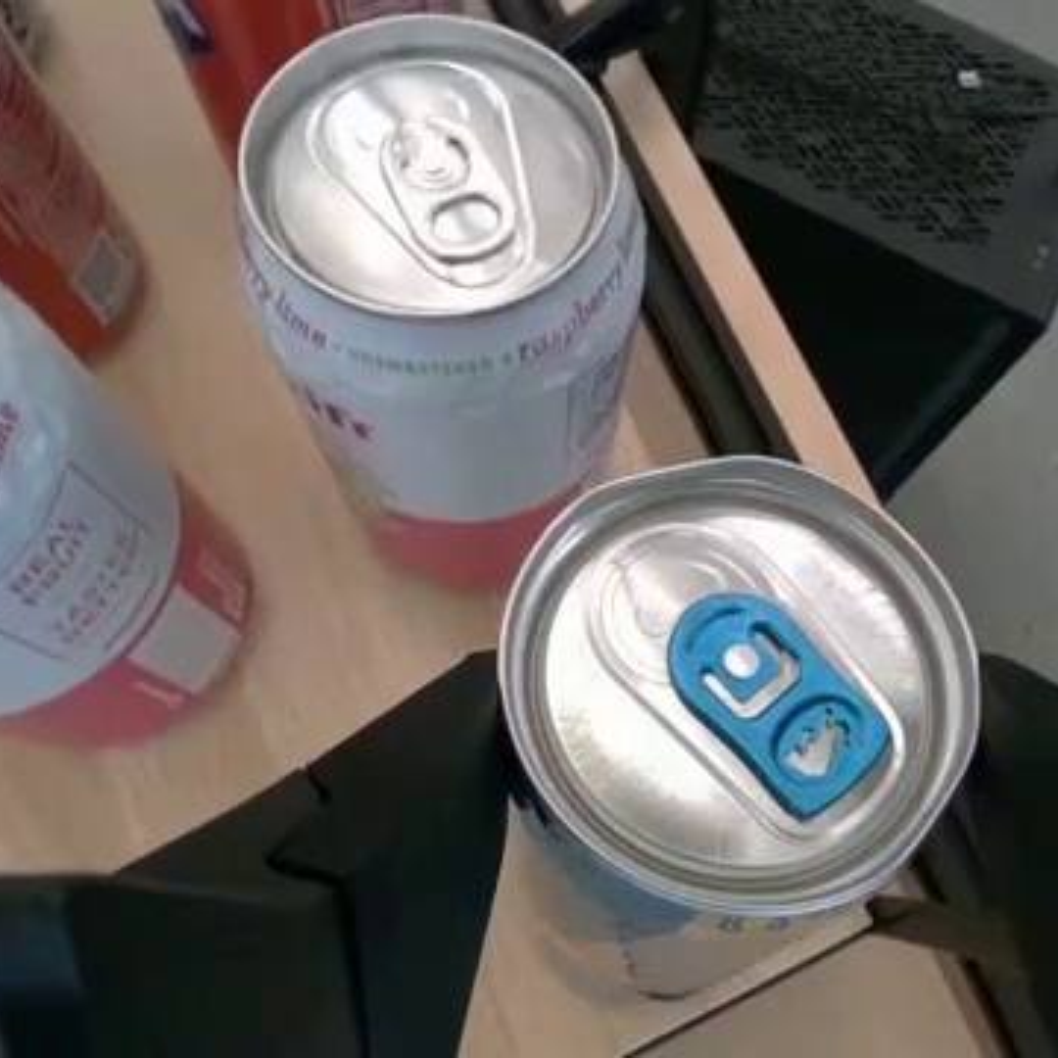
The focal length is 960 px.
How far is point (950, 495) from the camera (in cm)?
129.8
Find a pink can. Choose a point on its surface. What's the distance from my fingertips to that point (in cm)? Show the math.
Where the fingertips would meet: at (743, 696), depth ≈ 10.9 cm
Pink can: at (445, 280), depth ≈ 13.6 cm
Ahead = object depth − fingertip depth = 13.6 − 10.9 = 2.7 cm
Right of the fingertips ≈ -4.0 cm
Down from the fingertips ≈ -5.5 cm
Straight-line distance = √(ahead² + right² + down²) = √(2.7² + (-4.0)² + (-5.5)²) = 7.3 cm
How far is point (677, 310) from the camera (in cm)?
29.2
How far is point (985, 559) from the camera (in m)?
1.266
